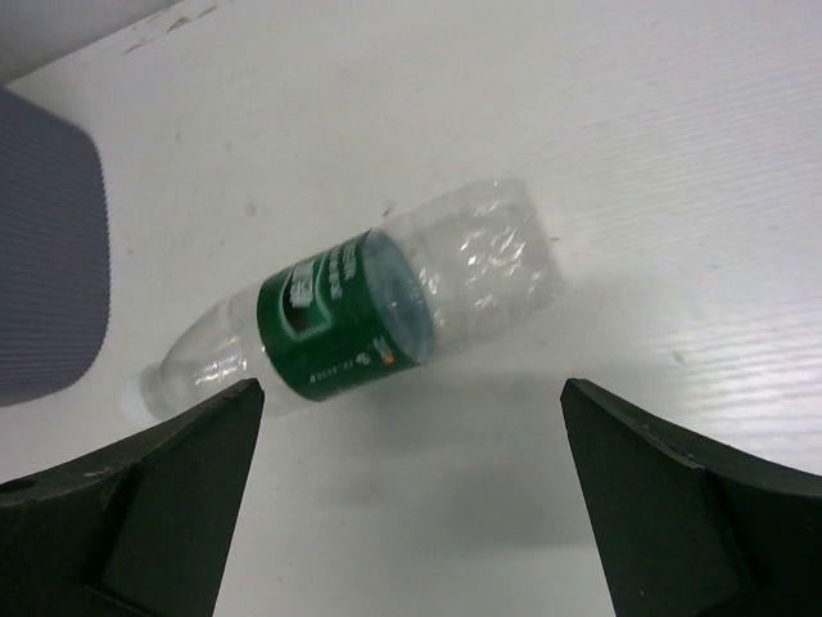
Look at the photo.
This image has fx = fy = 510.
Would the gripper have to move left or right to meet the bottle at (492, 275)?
right
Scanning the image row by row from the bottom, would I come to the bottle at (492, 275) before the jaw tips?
no
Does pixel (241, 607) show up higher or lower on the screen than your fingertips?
lower
